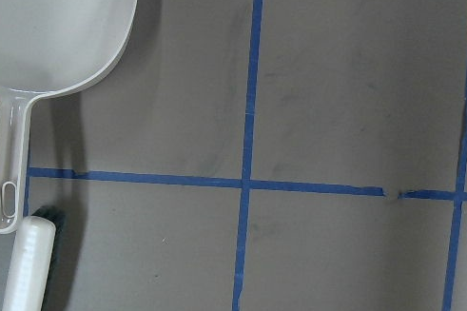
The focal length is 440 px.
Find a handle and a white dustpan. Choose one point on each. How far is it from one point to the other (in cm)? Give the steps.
Handle: at (11, 129), depth ~ 41.2 cm
White dustpan: at (18, 34), depth ~ 47.2 cm
Difference in the image plane ~ 11.2 cm
Depth difference = 47.2 - 41.2 = 6.0 cm
Distance = sqrt(difference in the image plane**2 + depth difference**2) = sqrt(11.2**2 + 6.0**2) = 12.7 cm
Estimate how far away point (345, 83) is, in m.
0.478
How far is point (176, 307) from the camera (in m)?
0.499
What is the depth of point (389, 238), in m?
0.491
